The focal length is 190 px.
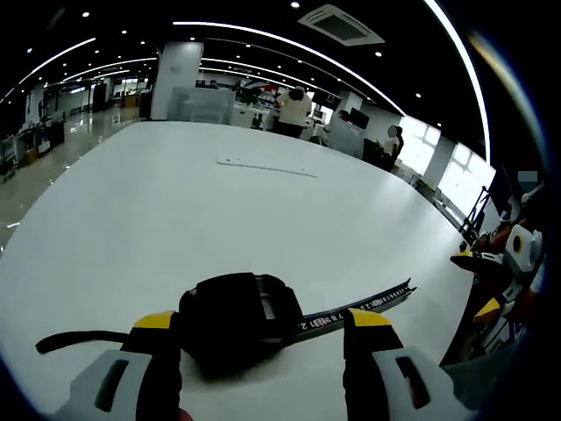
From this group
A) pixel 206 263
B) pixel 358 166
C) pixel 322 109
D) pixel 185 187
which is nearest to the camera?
pixel 206 263

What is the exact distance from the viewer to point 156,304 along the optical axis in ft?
0.469

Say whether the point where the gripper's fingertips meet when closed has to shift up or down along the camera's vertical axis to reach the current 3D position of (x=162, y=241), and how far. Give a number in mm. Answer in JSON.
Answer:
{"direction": "up", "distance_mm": 34}

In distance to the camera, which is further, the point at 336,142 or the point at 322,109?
the point at 322,109

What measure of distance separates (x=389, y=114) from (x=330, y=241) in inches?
279.82

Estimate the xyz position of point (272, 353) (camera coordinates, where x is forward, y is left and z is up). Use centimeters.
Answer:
(13.9, -0.2, -12.0)

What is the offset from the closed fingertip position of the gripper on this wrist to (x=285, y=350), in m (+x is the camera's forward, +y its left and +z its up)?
(0.029, -0.011, -0.061)

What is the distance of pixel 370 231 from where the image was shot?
370 mm

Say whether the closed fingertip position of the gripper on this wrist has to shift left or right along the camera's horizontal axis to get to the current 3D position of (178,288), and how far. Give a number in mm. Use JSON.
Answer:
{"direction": "left", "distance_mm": 96}

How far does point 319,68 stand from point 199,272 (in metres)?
6.305

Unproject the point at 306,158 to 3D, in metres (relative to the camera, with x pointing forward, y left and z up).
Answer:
(0.687, -0.144, 0.248)

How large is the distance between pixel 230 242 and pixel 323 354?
0.175m

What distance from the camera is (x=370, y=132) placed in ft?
17.834

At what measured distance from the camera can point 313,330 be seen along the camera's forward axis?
160mm

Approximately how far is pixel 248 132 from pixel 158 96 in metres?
4.860

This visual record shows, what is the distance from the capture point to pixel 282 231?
285 millimetres

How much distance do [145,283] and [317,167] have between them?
0.628 metres

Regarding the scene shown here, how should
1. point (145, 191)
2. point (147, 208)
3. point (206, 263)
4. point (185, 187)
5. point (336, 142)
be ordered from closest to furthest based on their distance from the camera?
point (206, 263)
point (147, 208)
point (145, 191)
point (185, 187)
point (336, 142)

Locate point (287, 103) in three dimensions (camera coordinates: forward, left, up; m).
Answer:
(2.342, -0.260, 1.755)

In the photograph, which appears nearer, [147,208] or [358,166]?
[147,208]

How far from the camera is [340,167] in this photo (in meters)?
0.759

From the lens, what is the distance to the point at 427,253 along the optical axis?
378 mm

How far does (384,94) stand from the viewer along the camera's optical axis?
3853 millimetres

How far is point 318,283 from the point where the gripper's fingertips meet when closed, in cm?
12.2

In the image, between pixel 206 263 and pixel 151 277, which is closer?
pixel 151 277

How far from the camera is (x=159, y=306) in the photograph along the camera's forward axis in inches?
5.62

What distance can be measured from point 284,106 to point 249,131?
6.533 feet
